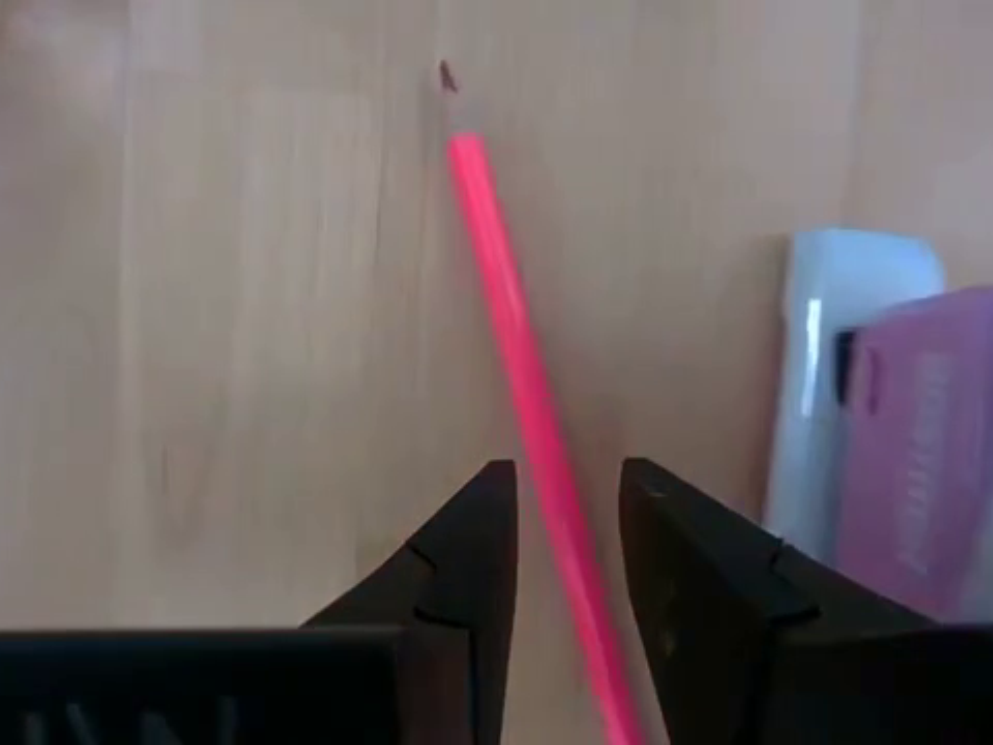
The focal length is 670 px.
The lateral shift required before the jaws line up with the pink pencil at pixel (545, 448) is 2 mm to the left.
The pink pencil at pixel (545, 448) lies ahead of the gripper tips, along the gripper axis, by 23 mm.
